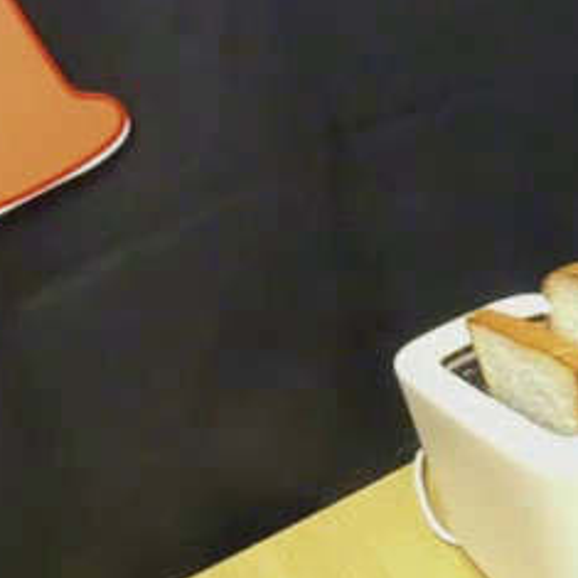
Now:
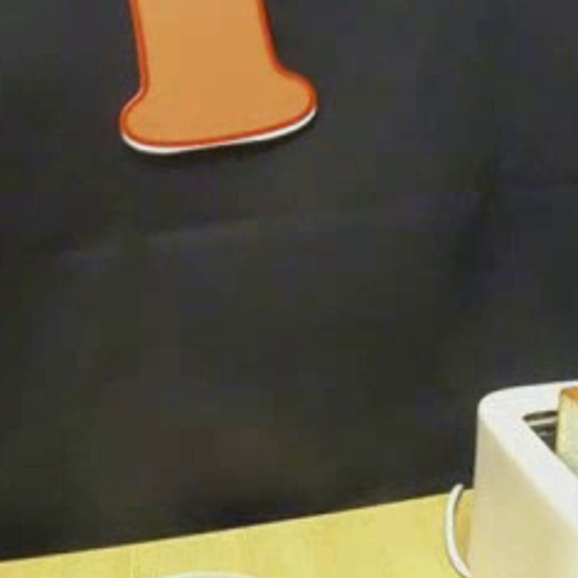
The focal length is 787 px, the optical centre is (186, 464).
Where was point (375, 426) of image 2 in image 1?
[321, 415]
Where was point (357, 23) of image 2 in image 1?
[137, 22]
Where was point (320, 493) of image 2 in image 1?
[289, 504]
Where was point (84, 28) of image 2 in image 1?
out of view
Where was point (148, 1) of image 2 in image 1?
out of view
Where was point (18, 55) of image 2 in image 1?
out of view
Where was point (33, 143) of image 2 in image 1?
out of view
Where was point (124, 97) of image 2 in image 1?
out of view
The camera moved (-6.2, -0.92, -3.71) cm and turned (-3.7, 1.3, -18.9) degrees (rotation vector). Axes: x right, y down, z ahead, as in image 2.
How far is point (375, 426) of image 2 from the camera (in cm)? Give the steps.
Same point in image 1: (321, 415)
Lens distortion: too large to triangulate
Depth by eye ≈ 71.5 cm
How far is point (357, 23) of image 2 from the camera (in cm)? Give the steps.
Same point in image 1: (137, 22)
Lens distortion: too large to triangulate
Depth by eye ≈ 53.9 cm
